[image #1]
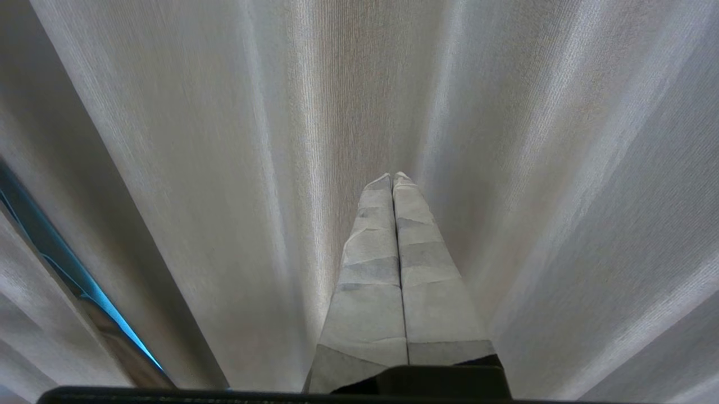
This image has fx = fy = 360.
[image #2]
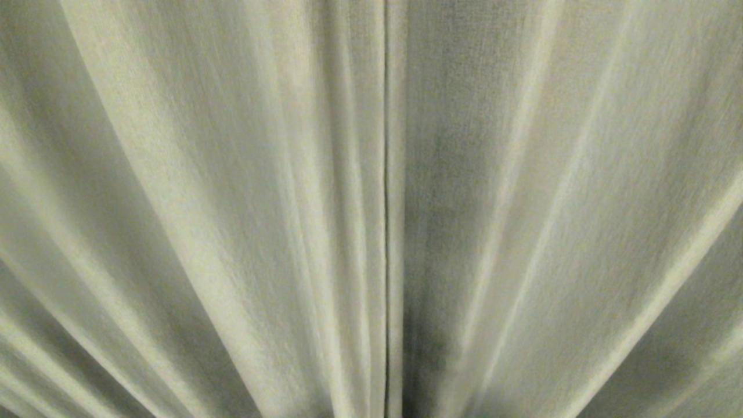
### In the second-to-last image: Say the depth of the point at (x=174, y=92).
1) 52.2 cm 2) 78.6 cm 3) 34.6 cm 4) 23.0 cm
3

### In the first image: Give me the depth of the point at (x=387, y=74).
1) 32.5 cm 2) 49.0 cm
1

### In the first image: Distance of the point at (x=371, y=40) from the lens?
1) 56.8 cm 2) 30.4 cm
2

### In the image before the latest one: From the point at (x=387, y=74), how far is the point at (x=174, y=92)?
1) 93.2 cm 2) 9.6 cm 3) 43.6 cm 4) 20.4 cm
4

